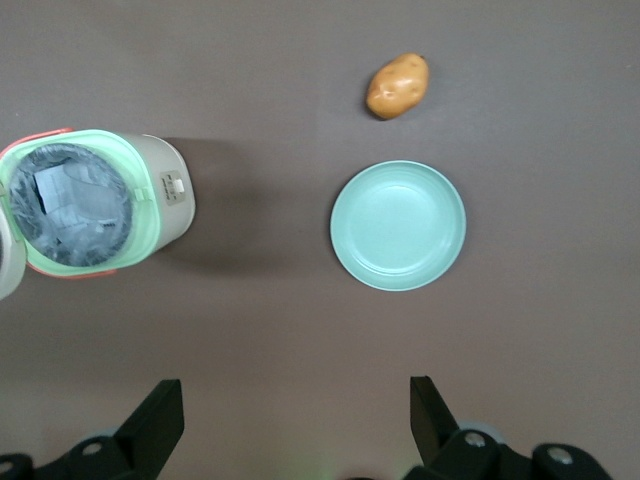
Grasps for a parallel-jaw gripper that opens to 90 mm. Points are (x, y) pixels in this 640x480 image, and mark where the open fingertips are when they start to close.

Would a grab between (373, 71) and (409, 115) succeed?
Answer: Yes

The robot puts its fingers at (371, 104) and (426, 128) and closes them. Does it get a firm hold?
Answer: No

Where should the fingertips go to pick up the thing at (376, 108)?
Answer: [[379, 62], [417, 112]]

